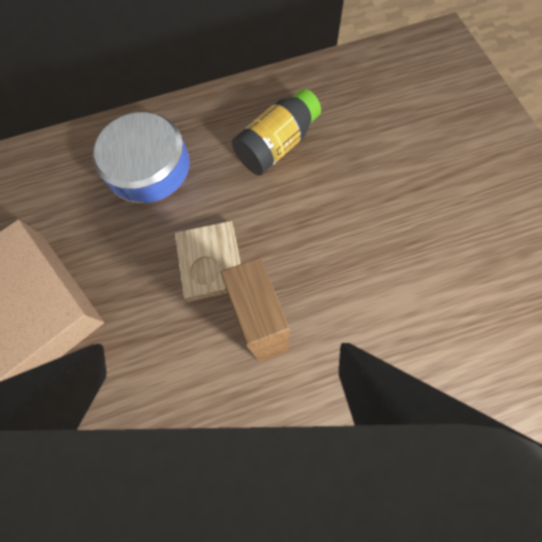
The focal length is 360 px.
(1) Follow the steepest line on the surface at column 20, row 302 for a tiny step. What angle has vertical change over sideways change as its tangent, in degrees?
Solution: 0
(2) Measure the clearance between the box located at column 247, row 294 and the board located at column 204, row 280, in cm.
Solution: 1.8
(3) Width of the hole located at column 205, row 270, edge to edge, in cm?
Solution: 2.6
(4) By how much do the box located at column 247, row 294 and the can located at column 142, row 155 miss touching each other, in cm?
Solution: 13.6
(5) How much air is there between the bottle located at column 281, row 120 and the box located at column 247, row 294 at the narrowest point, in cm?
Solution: 12.0
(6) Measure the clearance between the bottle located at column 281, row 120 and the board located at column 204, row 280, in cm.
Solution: 5.6
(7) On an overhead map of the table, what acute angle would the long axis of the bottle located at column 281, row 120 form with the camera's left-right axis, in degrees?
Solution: 46
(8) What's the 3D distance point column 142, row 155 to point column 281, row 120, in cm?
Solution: 13.1
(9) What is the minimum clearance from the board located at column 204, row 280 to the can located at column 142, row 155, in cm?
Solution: 4.4
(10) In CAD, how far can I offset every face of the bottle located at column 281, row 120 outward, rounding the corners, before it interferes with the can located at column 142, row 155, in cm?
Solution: 4.5
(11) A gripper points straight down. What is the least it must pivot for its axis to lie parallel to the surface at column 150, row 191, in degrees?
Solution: 0
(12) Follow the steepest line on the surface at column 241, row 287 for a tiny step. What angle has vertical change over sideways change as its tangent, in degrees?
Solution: 0
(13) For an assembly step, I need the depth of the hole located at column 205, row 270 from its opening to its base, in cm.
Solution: 0.4
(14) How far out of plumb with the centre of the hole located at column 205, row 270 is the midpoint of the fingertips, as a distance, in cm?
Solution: 10.2
